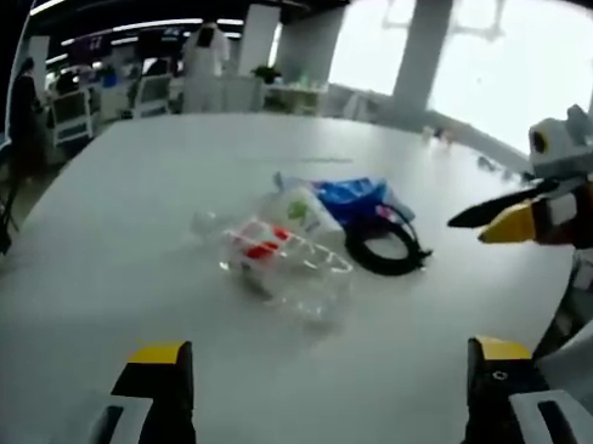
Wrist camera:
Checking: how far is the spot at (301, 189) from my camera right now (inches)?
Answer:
11.7
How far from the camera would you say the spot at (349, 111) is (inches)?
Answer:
114.1
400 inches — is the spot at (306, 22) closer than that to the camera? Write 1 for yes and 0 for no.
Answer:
1
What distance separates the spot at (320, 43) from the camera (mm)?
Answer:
4046
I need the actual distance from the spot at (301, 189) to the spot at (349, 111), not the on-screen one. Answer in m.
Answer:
2.983
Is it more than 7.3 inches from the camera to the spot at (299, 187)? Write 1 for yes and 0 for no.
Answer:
1
